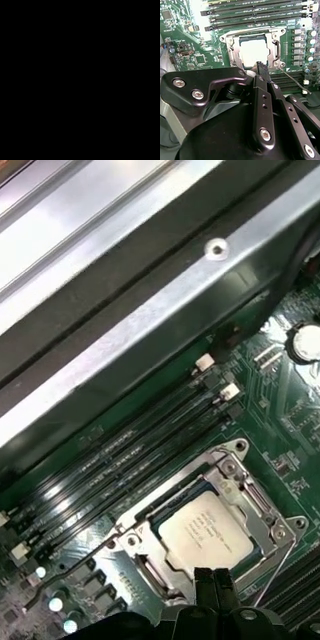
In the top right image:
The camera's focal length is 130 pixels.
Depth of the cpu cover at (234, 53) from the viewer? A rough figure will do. 21 centimetres, roughly.
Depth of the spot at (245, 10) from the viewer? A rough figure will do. It's roughly 18 centimetres from the lens.
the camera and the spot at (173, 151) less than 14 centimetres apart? No.
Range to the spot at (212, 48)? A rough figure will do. About 22 centimetres from the camera.
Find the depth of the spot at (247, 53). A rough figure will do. About 21 centimetres.
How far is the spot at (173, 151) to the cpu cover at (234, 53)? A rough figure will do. Approximately 17 centimetres.
